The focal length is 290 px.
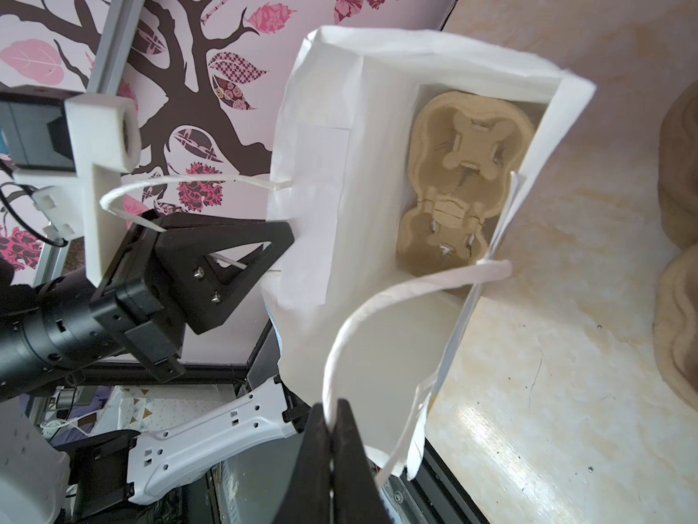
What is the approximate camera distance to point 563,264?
34.4cm

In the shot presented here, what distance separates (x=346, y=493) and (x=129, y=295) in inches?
5.44

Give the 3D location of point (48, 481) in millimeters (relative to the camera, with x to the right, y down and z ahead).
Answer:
(-279, 189, 261)

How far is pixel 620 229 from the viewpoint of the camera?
1.043 feet

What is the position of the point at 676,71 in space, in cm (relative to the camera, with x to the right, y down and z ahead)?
(33.6, -18.2, 31.6)

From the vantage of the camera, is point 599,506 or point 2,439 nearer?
point 2,439

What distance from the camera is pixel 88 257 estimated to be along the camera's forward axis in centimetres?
14.6

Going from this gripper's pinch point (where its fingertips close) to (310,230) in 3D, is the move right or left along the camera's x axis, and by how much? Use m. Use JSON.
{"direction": "left", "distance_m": 0.023}

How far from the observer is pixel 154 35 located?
0.385 meters

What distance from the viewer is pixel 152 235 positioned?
0.559 feet

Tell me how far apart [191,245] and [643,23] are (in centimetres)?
52.1

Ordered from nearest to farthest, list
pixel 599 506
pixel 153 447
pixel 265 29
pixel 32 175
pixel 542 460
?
pixel 32 175
pixel 599 506
pixel 542 460
pixel 153 447
pixel 265 29

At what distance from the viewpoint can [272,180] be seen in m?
0.184

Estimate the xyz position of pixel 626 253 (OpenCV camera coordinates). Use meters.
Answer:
(0.278, -0.008, 0.312)

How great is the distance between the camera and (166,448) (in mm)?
353

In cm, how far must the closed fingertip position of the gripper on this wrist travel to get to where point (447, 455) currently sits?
36.4

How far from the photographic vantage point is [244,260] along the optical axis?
20.9 cm

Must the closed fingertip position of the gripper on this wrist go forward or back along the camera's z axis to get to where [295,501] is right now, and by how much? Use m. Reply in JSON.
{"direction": "back", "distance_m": 0.036}

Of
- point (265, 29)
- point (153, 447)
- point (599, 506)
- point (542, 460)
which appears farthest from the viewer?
point (265, 29)

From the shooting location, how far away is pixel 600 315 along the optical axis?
31.4cm

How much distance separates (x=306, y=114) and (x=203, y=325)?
0.143m

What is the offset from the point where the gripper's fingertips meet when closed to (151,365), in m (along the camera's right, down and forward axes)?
(-0.108, 0.007, 0.066)

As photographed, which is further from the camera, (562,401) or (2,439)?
(562,401)

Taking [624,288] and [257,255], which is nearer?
[257,255]

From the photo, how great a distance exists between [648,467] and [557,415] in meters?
0.065

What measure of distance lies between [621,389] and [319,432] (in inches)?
13.64

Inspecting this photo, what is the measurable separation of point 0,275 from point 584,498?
0.483m
